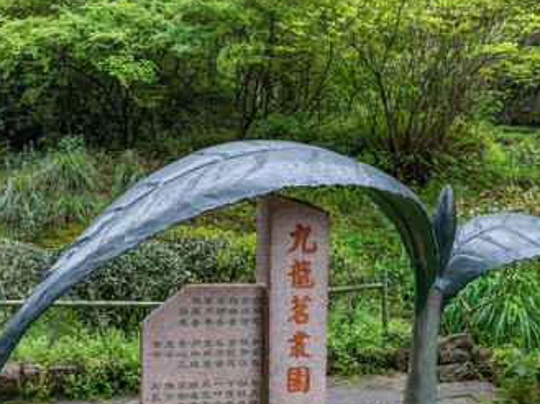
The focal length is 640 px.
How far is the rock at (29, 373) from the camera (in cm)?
550.4
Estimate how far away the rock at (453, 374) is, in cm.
618.0
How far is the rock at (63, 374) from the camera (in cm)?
556.6
